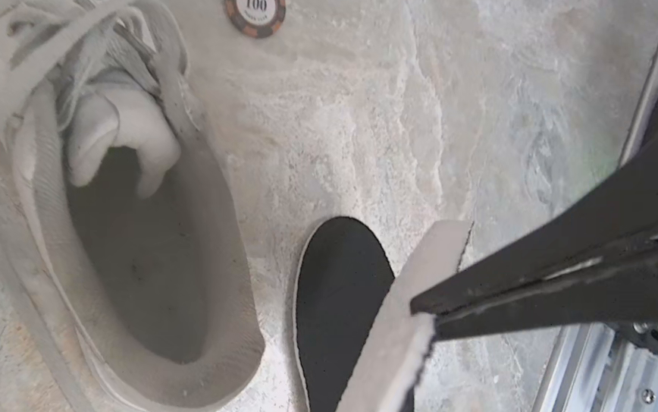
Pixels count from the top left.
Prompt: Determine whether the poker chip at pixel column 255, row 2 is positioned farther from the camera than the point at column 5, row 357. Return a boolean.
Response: true

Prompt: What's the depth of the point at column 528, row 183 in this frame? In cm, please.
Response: ~41.0 centimeters

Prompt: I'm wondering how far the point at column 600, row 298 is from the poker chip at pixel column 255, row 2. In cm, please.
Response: ~27.3 centimeters

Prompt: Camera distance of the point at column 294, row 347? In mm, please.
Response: ~295 millimeters

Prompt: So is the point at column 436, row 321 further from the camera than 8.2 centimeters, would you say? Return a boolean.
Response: true

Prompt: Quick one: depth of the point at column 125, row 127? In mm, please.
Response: ~163 millimeters

